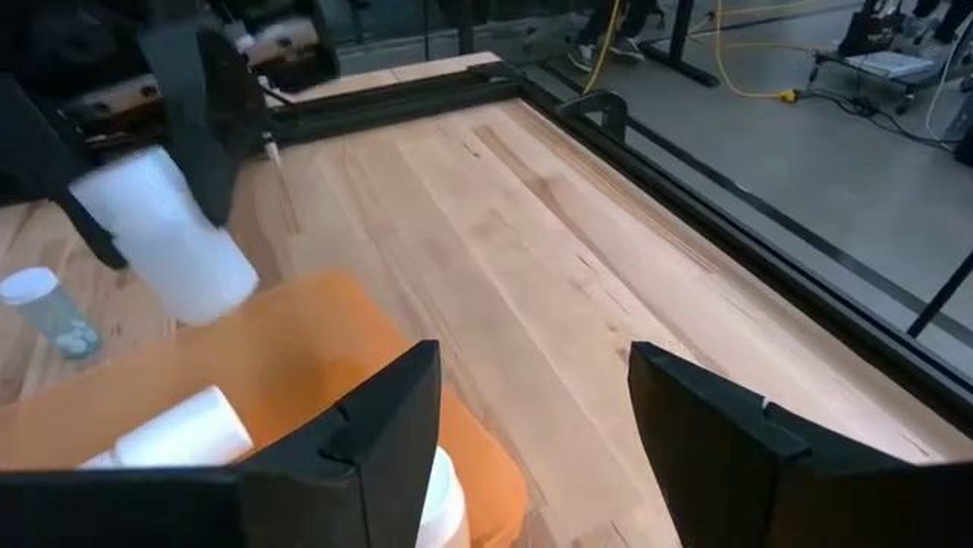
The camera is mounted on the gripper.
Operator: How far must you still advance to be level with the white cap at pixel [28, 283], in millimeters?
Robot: 179 millimeters.
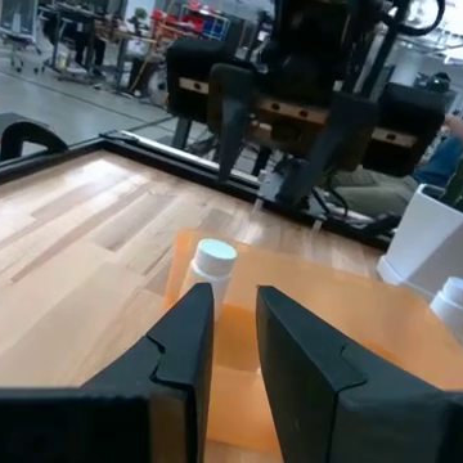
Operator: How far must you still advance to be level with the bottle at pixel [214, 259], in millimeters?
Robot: 234 millimeters.
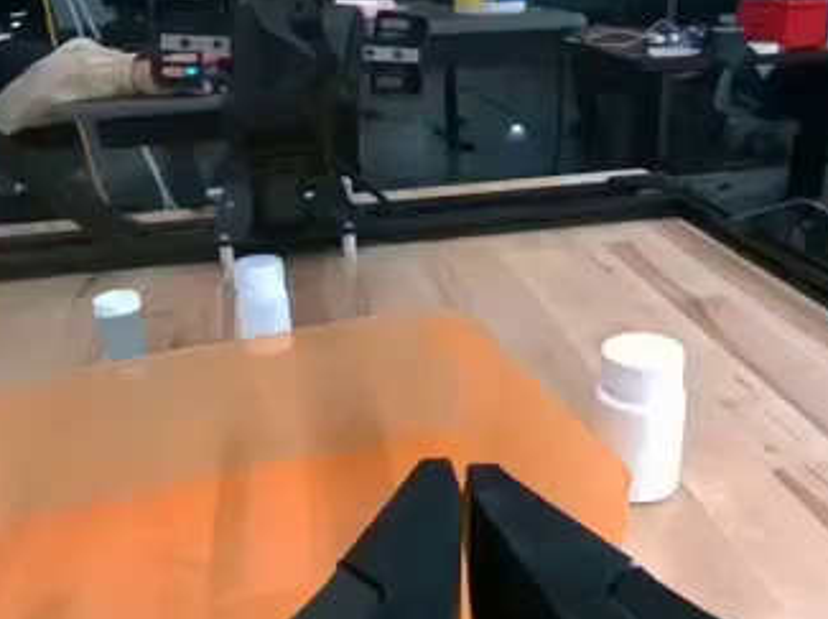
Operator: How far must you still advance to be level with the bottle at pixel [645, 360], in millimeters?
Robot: 236 millimeters.
